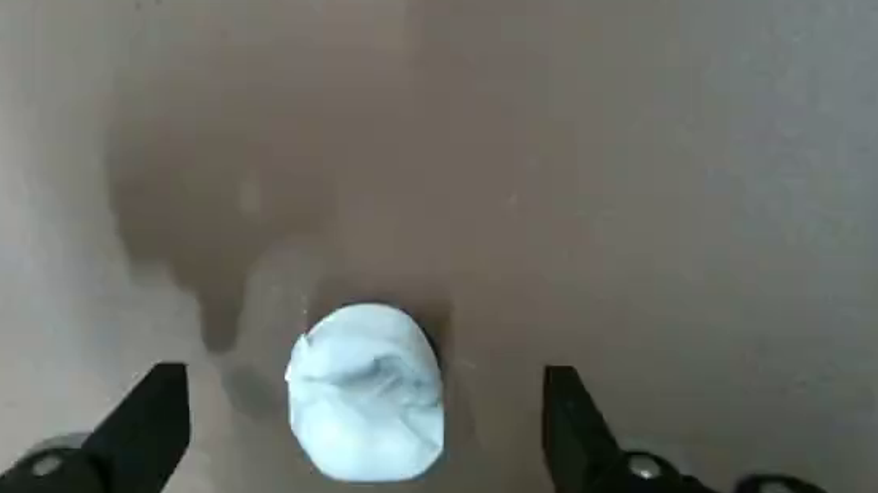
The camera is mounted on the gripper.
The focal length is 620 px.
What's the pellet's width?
It measures about 3.8 centimeters.
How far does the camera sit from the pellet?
Its depth is about 14.8 centimeters.
